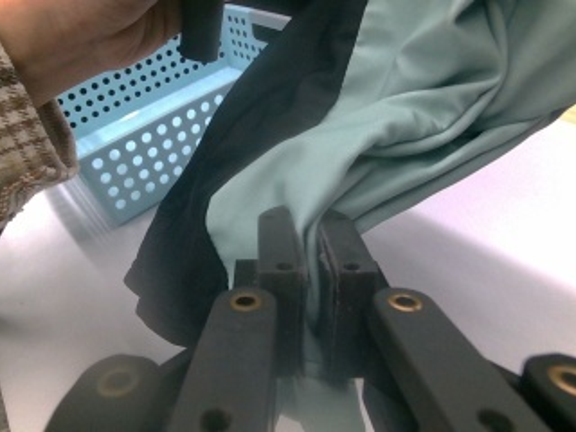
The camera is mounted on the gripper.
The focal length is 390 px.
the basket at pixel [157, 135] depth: 12.9 inches
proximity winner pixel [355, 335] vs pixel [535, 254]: Pixel [355, 335]
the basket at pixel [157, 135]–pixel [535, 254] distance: 11.9 inches
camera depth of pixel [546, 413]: 2.1 inches
